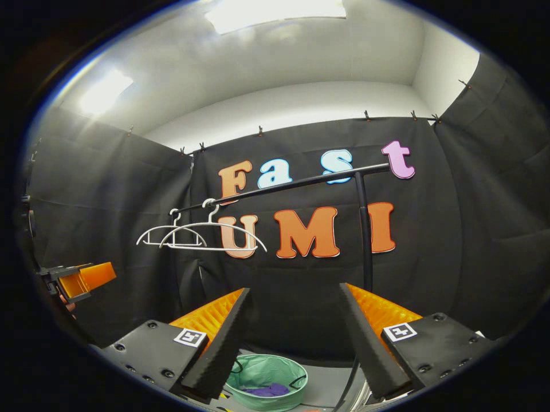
Estimate the distance from the camera to the surface at column 444, row 194.
About 76.4 cm.
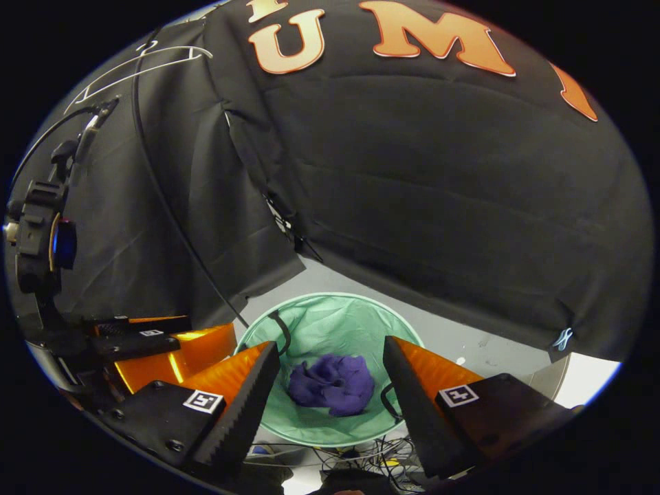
Estimate the distance from the camera to the surface at column 180, row 295.
About 80.0 cm.
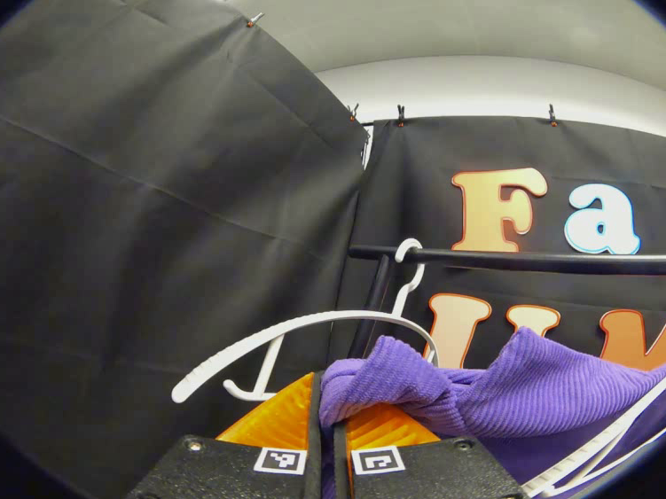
Estimate the distance from the camera to the surface at column 285, row 280.
About 65.0 cm.
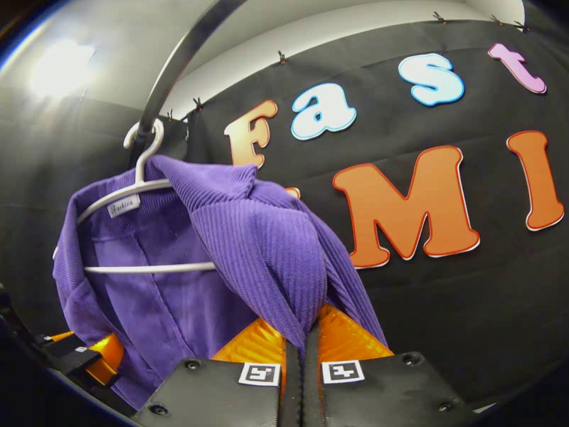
Estimate the distance from the camera to the surface at column 471, row 254.
About 46.4 cm.
